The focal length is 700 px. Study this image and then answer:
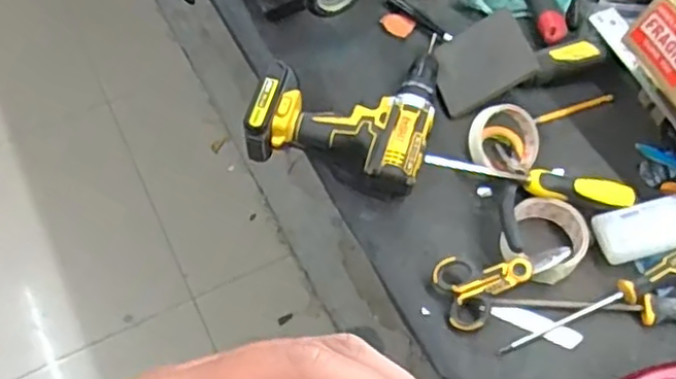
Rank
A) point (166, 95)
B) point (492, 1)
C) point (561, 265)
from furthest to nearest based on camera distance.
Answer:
point (166, 95) → point (492, 1) → point (561, 265)

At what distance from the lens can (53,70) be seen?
6.012 feet

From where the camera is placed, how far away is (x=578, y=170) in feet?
2.810

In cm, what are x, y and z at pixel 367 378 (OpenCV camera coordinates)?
(0.8, 4.9, 18.2)

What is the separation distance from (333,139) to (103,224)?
105.9 centimetres

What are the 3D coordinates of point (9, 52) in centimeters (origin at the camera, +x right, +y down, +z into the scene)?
(-85.4, -35.8, 182.9)

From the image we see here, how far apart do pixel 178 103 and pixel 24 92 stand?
389 millimetres

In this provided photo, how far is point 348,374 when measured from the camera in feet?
0.594

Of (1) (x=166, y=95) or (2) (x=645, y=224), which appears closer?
(2) (x=645, y=224)

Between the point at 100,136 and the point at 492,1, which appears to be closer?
the point at 492,1

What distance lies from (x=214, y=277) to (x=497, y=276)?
1020 mm

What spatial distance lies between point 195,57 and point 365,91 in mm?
1128

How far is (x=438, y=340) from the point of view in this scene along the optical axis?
75.0 cm

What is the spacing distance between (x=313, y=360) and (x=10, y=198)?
1.720m

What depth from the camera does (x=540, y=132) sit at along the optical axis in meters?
0.865

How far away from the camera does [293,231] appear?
5.512 feet

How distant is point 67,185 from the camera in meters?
1.740

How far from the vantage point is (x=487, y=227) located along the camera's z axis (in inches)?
32.05

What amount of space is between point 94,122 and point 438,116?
1.179 meters

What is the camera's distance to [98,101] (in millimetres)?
1811

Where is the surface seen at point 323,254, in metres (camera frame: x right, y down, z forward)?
(-0.035, 0.152, 1.628)

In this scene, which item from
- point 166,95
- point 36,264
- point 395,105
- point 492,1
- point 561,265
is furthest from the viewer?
point 166,95
